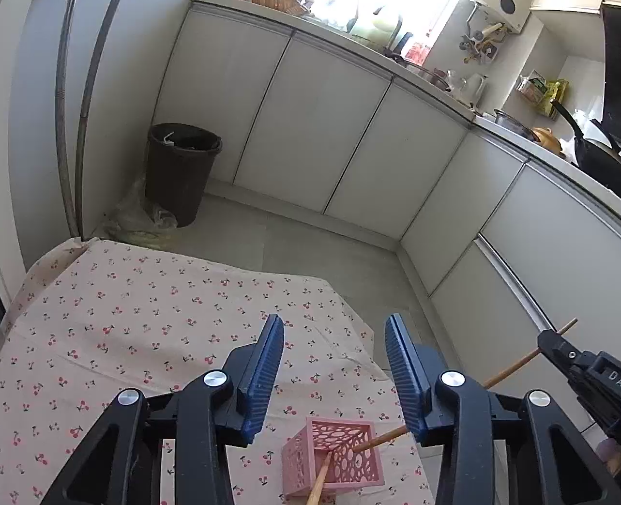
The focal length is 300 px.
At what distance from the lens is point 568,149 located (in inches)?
38.48

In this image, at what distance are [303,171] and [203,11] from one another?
2.495 feet

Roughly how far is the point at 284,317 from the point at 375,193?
2.933 feet

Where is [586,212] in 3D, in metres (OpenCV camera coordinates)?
(0.714, -0.105, 0.523)

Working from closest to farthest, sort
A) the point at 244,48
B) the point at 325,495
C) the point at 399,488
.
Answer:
1. the point at 325,495
2. the point at 399,488
3. the point at 244,48

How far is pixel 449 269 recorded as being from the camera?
102.4 cm

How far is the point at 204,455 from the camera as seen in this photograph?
0.173ft

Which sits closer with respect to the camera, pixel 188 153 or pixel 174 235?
pixel 188 153

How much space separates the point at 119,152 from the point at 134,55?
12.66 inches

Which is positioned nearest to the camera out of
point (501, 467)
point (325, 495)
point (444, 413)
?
point (444, 413)

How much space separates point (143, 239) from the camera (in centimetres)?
82.4

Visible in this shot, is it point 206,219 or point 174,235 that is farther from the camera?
point 206,219

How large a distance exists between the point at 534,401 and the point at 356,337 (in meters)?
0.473

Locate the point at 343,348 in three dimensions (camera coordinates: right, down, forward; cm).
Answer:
(5.5, 16.3, 48.7)

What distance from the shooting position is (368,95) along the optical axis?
983 mm

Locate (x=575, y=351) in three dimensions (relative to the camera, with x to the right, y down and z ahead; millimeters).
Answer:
(194, 75, 147)

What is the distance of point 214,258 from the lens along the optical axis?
940 mm

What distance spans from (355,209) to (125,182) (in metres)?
0.952

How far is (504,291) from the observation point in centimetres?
75.7

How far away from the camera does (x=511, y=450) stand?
0.057m

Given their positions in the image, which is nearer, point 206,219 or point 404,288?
point 206,219

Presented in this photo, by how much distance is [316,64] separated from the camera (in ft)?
2.966

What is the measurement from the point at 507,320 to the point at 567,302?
0.205 m
